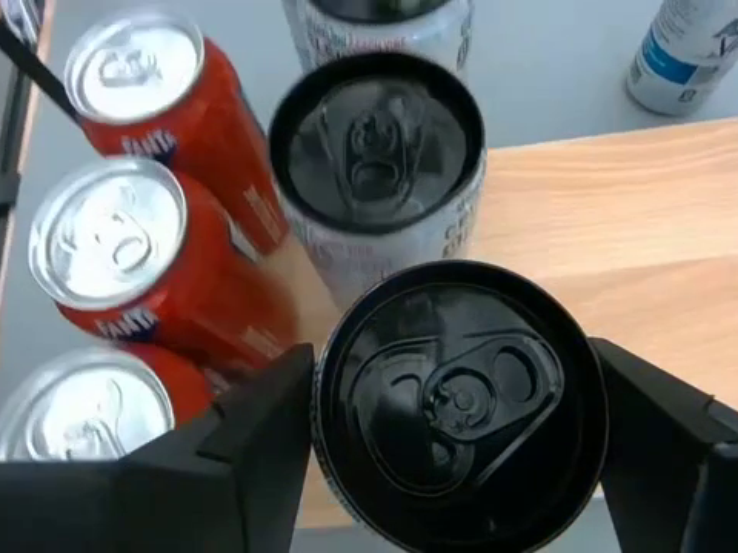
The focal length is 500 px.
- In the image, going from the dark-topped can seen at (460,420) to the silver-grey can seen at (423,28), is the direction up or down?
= up
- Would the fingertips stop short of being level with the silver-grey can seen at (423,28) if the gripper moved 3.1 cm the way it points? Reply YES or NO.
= YES
